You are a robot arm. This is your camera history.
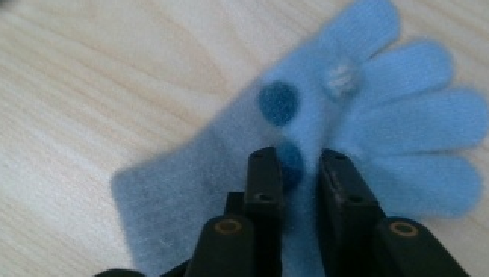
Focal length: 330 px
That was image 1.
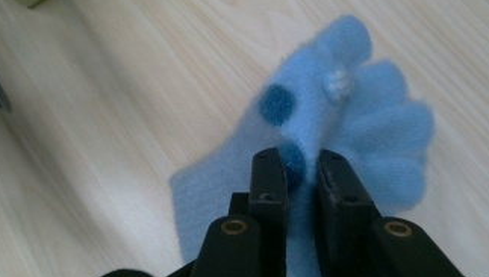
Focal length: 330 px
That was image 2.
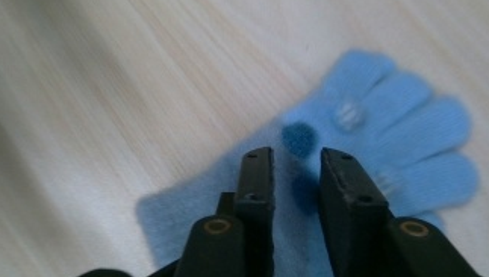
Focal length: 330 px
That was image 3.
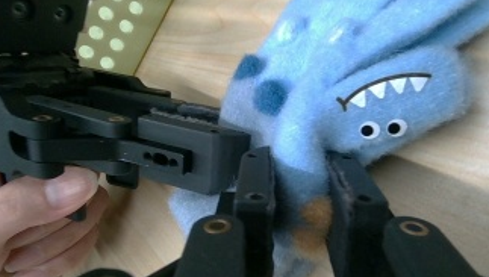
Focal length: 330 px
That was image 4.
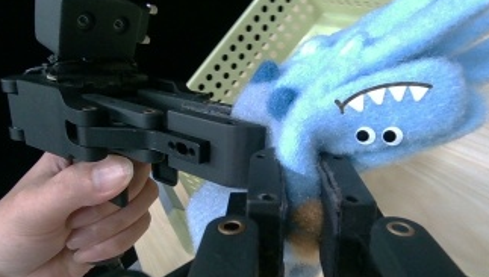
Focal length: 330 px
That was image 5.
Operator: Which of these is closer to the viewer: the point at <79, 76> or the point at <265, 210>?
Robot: the point at <265, 210>
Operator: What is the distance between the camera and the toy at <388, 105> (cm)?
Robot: 8.3 centimetres
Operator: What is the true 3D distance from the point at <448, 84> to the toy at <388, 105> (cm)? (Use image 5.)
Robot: 1.5 centimetres
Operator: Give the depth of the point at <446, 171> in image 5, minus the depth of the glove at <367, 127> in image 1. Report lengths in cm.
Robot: 13.6 centimetres
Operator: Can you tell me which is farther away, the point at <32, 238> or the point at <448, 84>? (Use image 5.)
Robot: the point at <32, 238>
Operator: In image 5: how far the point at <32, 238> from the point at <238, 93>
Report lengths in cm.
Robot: 29.2 centimetres
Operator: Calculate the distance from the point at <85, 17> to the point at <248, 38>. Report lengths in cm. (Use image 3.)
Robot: 8.2 centimetres
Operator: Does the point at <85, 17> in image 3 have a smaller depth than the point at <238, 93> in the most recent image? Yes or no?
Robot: yes
